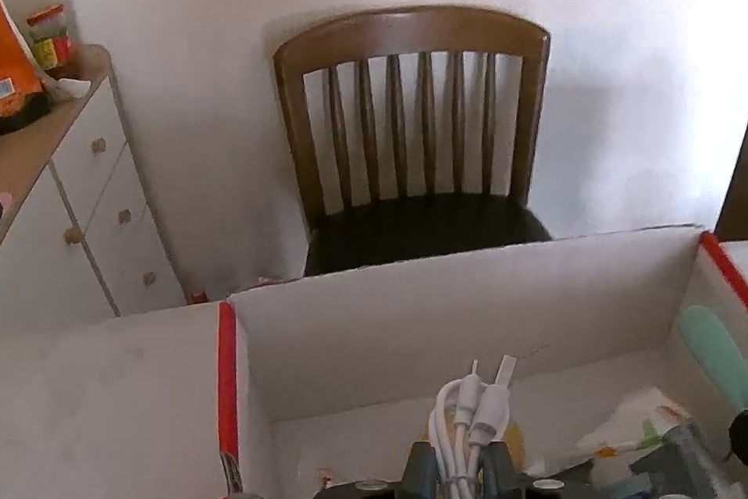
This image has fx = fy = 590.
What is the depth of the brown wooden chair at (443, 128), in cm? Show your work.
Actual size ≈ 43.6 cm
Edges: (289, 150), (540, 115)
Apparent size = sqrt((540 - 289)^2 + (150 - 115)^2) = 253 px
Distance from the camera = focal length * actual size / apparent size = 590 * 43.6 / 253 = 101.7 cm
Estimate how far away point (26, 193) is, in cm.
52.3
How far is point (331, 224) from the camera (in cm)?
103.6
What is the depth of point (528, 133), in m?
0.994
